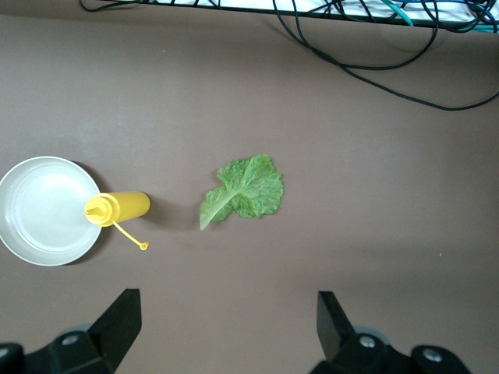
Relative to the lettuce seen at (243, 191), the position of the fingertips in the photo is lower.
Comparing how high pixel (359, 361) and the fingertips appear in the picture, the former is lower.
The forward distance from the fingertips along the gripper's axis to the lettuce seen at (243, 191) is 38 cm.
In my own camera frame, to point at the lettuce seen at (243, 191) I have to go up.
